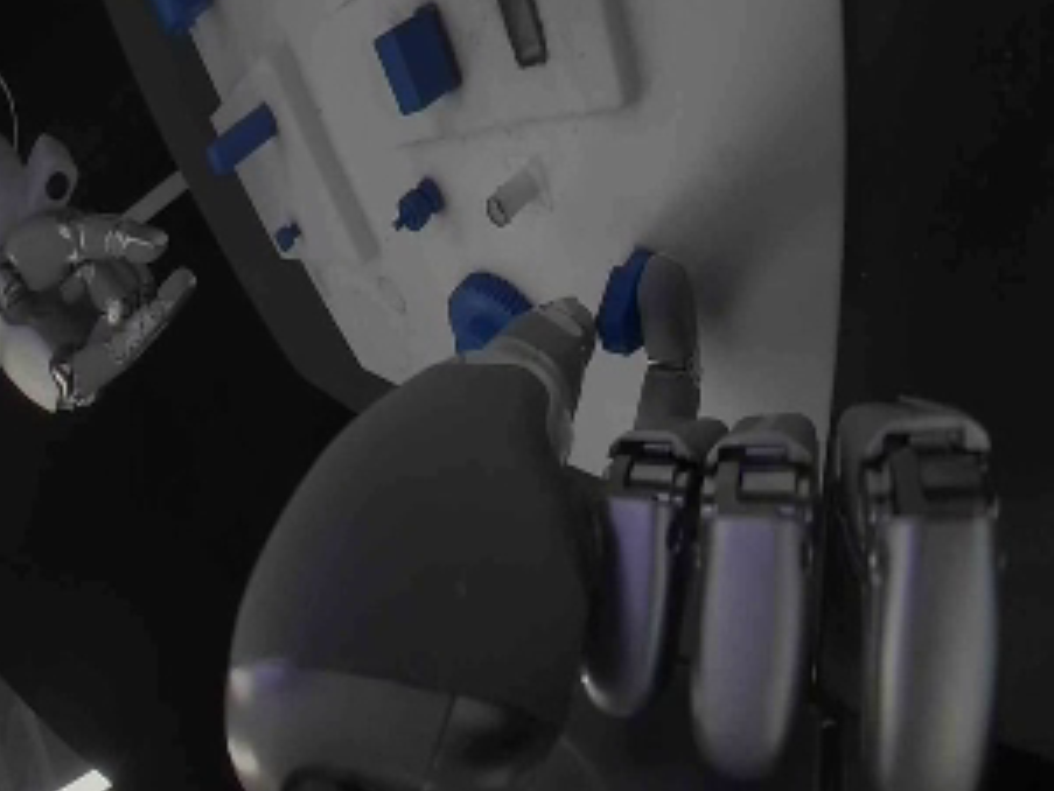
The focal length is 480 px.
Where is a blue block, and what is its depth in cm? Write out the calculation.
Position in the image: (421, 64)
Endpoints: (404, 23), (436, 100)
Apparent span = √((436 − 404)² + (100 − 23)²) = 83 px
Physical span ≈ 2.2 cm
Depth = focal length × physical span ÷ apparent span = 480 × 2.2 ÷ 83 = 12.7 cm
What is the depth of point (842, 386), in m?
0.140
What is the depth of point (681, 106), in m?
0.114
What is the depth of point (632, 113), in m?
0.125
